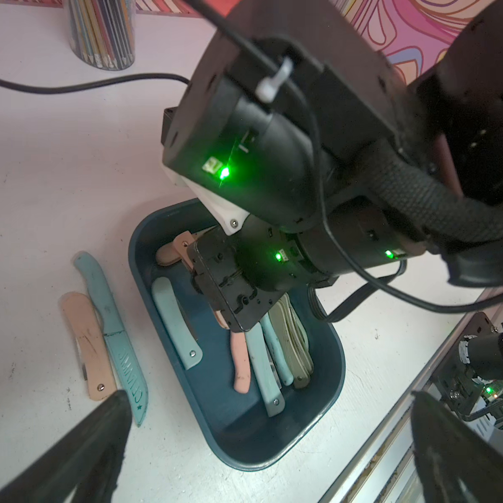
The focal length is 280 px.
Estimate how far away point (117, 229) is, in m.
0.320
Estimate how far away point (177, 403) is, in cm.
27.8
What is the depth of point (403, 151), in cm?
9.0
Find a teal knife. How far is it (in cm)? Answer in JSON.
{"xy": [116, 338], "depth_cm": 27.0}
